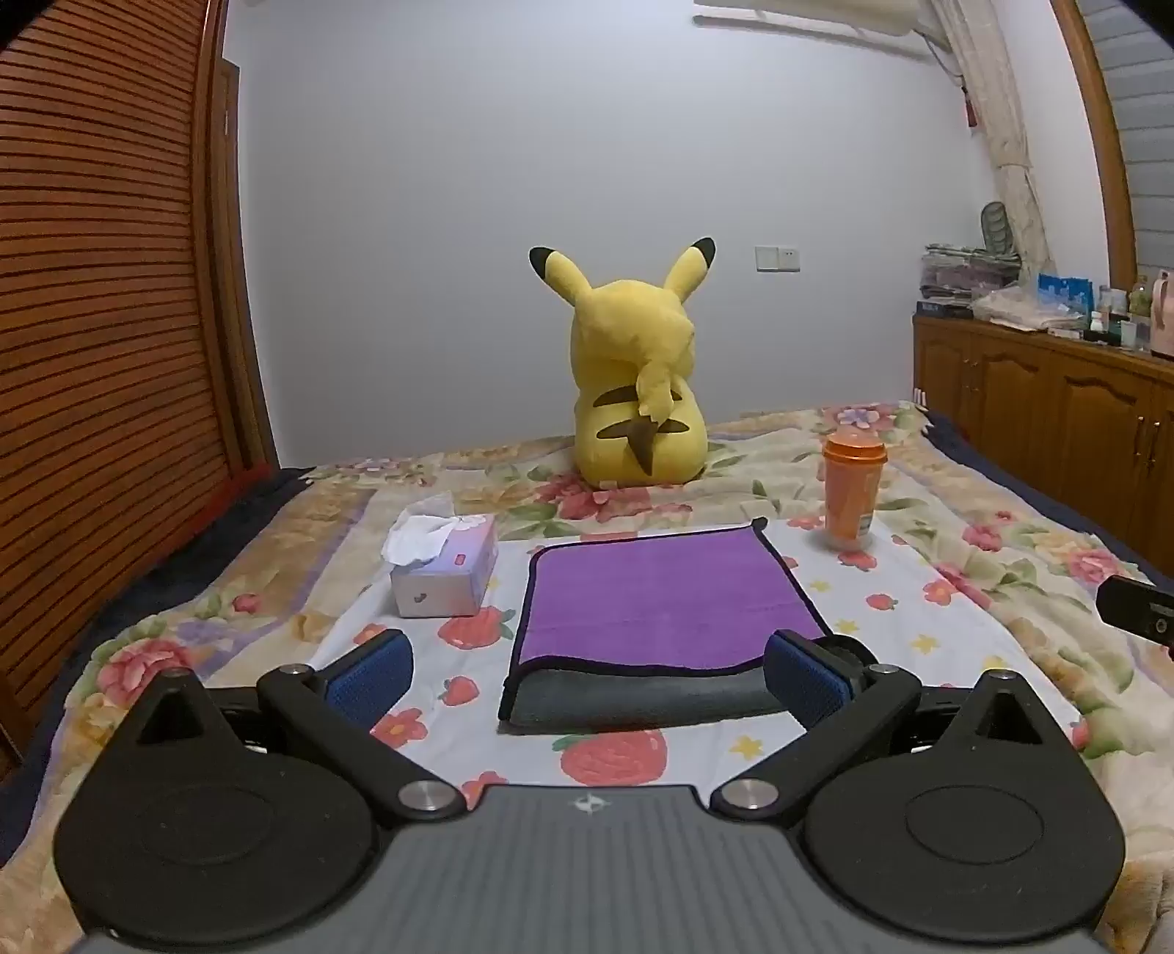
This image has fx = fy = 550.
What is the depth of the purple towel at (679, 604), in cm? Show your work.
True size ≈ 28.5 cm
Edges: (521, 624), (799, 589)
Size in the image = √((799 - 521)² + (624 - 589)²) = 280 px
Distance from the camera = focal length · true size / size in the image = 550 · 28.5 / 280 = 56.0 cm
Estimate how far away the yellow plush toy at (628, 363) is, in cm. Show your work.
True size ≈ 34.5 cm
Edges: (624, 280), (635, 485)
Size in the image = √((635 - 624)² + (485 - 280)²) = 205 px
Distance from the camera = focal length · true size / size in the image = 550 · 34.5 / 205 = 92.6 cm
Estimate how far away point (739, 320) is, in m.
1.77
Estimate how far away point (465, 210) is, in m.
1.59
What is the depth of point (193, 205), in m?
0.68
